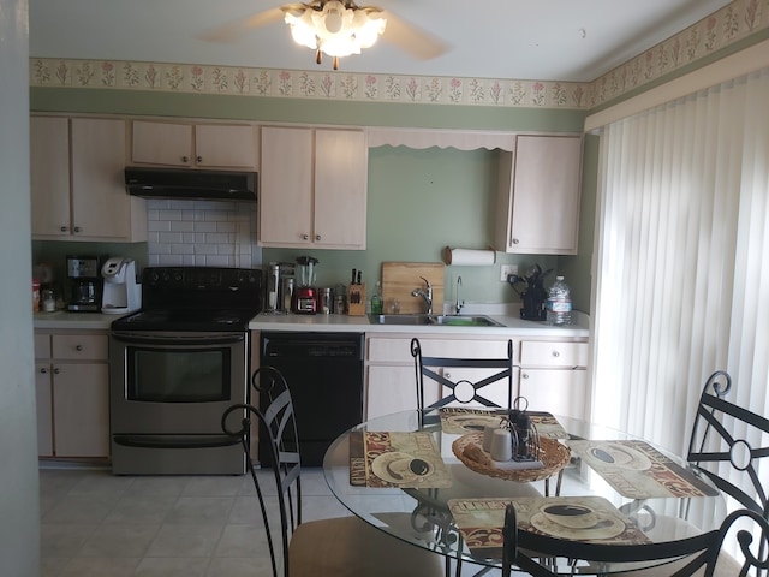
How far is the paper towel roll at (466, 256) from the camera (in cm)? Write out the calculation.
Edges: (443, 255), (495, 259)
True span ≈ 35.5 cm
Span in the image = √((495 − 443)² + (259 − 255)²) = 52 px
Focal length ≈ 560 px
Depth = focal length × true span ÷ span in the image = 560 × 35.5 ÷ 52 = 382.3 cm
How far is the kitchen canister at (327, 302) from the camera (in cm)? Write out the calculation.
Edges: (326, 287), (326, 314)
True span ≈ 18.1 cm
Span in the image = 314 − 287 = 27 px
Depth = focal length × true span ÷ span in the image = 560 × 18.1 ÷ 27 = 375.4 cm
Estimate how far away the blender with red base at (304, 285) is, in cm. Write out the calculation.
Edges: (304, 256), (304, 314)
True span ≈ 37.8 cm
Span in the image = 314 − 256 = 58 px
Depth = focal length × true span ÷ span in the image = 560 × 37.8 ÷ 58 = 365.0 cm
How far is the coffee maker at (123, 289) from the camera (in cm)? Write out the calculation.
Edges: (121, 257), (121, 314)
True span ≈ 35.4 cm
Span in the image = 314 − 257 = 57 px
Depth = focal length × true span ÷ span in the image = 560 × 35.4 ÷ 57 = 347.8 cm
